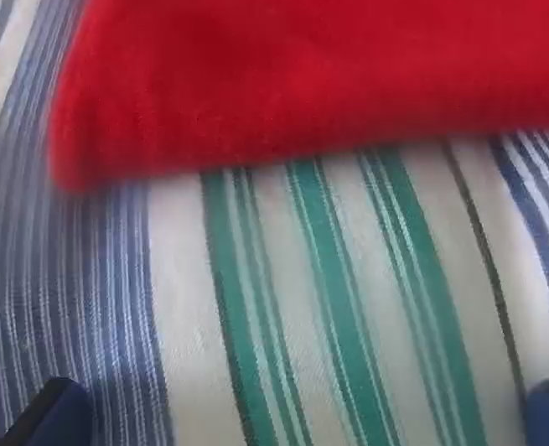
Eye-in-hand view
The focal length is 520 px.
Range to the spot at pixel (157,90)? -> 11.8cm
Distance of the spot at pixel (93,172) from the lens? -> 11.9cm
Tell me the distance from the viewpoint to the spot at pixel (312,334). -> 9.5cm
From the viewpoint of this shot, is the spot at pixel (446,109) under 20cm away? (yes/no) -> Yes
